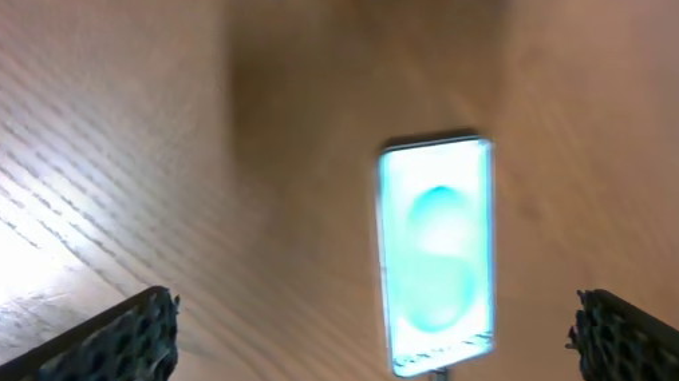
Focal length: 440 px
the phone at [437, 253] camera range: 26.3 cm
